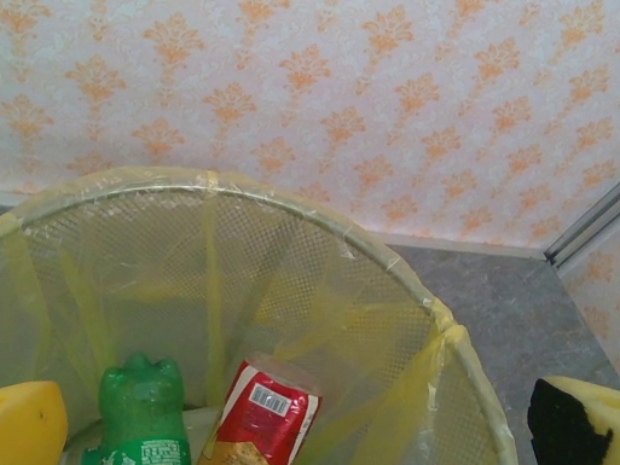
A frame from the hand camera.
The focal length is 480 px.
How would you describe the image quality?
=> Slightly soft and grainy
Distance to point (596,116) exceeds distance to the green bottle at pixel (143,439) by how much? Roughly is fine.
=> 34 cm.
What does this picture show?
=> A round mesh bin with a yellow plastic liner, holding a green bottle and a red package, stands on a grey floor by a wall with orange-patterned wallpaper.
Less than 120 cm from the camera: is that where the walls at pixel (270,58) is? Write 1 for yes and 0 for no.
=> 1
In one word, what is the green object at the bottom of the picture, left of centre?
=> Bottle
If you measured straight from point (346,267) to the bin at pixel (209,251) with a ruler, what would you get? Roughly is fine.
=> 8 cm.
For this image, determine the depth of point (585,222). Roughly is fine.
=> 81 cm.
